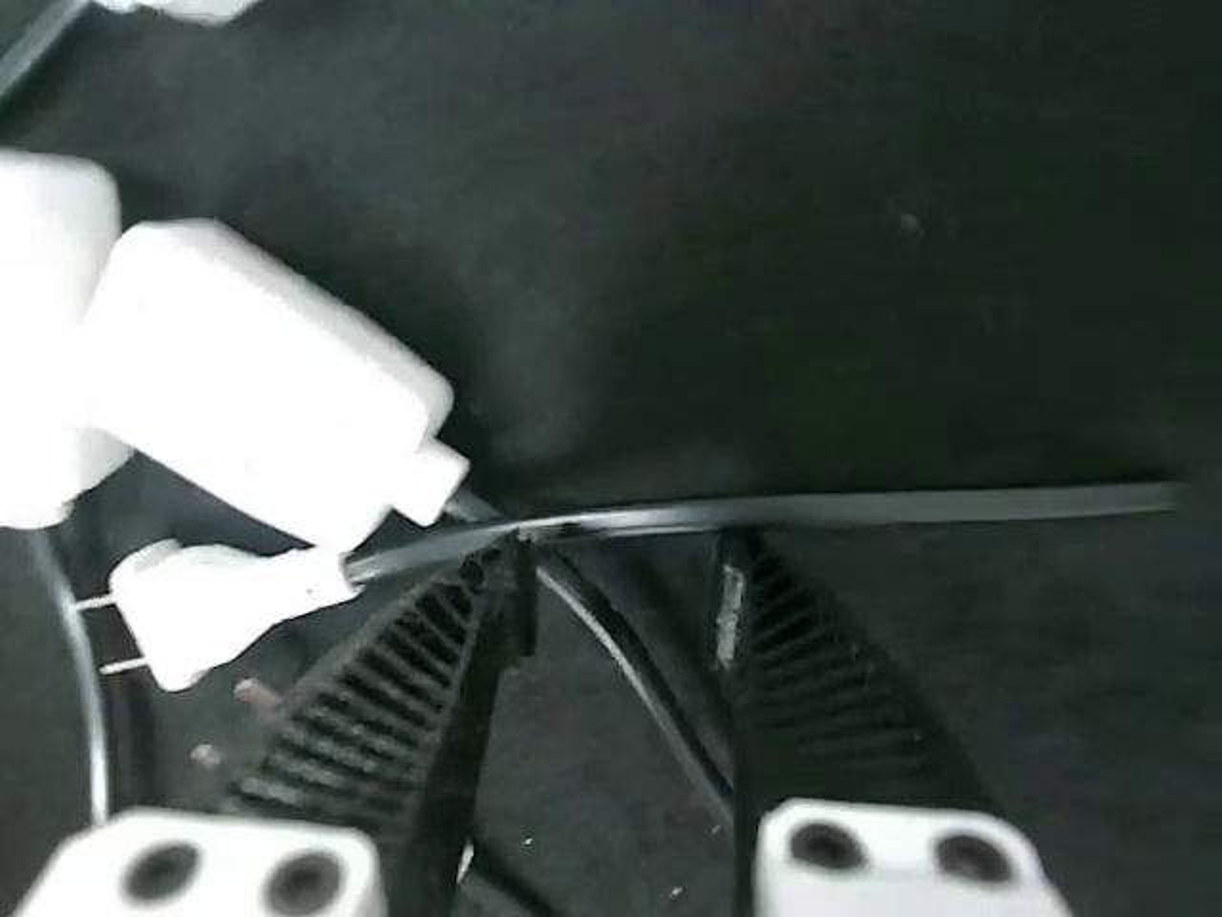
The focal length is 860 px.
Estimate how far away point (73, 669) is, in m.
0.167
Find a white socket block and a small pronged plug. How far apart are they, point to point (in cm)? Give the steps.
White socket block: at (268, 411), depth ≈ 12.2 cm
Small pronged plug: at (193, 604), depth ≈ 13.9 cm
Gap in the image plane ≈ 3.5 cm
Depth gap = 13.9 - 12.2 = 1.7 cm
Total distance = √(gap in the image plane² + depth gap²) = √(3.5² + 1.7²) = 3.9 cm
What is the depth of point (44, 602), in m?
0.164
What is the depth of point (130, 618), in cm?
14.4
